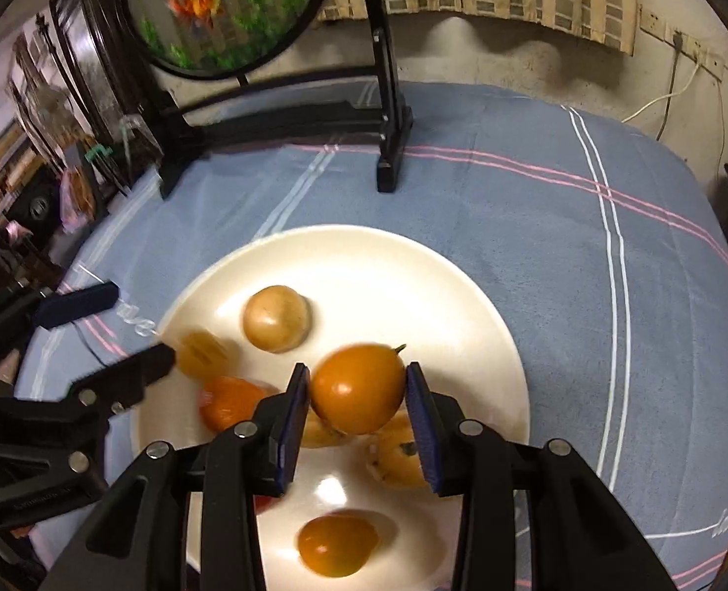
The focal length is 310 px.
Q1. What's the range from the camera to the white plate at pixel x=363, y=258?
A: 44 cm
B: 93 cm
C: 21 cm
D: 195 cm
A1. C

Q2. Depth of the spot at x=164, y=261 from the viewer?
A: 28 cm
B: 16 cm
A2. A

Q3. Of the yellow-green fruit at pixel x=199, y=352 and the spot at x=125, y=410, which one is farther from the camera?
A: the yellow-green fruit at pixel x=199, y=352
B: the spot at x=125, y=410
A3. A

